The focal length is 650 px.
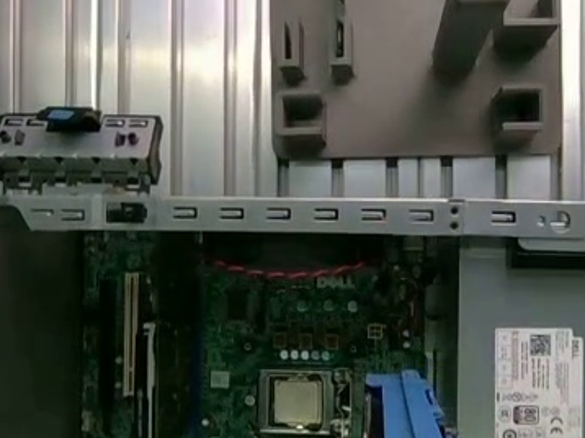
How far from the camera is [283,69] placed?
0.46 meters

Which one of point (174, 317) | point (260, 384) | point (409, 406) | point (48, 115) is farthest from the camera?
point (260, 384)

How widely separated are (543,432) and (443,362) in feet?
0.40

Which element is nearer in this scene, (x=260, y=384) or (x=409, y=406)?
(x=409, y=406)

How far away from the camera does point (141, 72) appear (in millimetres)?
500

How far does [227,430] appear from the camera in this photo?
1.492 ft

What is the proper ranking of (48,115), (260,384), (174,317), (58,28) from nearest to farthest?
1. (48,115)
2. (174,317)
3. (260,384)
4. (58,28)

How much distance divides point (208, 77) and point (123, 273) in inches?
6.10

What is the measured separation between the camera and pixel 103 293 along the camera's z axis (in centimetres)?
47.0

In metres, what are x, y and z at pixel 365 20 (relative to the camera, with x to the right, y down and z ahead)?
(0.053, -0.141, 0.468)

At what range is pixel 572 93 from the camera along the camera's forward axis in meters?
0.46

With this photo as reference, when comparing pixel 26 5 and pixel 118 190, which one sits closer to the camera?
pixel 118 190

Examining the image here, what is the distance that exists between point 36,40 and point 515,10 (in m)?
0.35

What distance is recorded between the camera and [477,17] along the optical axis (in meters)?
0.35

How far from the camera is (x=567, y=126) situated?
1.487 feet

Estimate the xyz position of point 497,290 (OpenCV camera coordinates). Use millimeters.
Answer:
(99, 34, 301)

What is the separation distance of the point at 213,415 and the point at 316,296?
0.365ft

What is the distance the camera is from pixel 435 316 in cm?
44.1

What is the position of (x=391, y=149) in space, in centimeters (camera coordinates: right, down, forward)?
(7.2, -4.9, 46.3)

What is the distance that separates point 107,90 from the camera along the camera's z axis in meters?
0.50

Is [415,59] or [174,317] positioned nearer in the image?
[174,317]

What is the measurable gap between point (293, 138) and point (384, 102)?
75mm

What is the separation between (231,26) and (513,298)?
303mm
